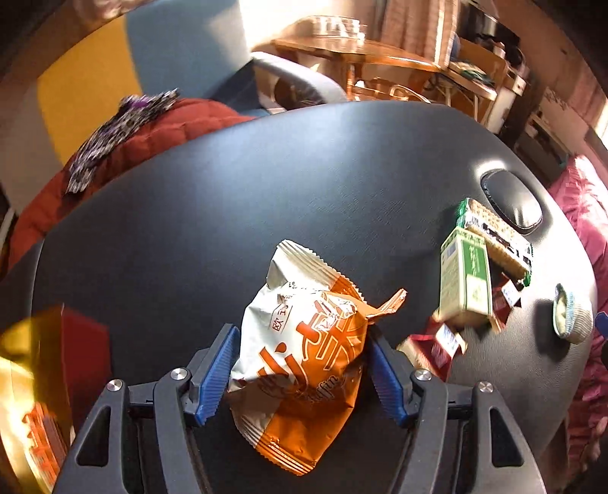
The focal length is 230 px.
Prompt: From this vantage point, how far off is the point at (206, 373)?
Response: 7.7 centimetres

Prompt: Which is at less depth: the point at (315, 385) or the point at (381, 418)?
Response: the point at (315, 385)

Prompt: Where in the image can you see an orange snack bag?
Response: (304, 365)

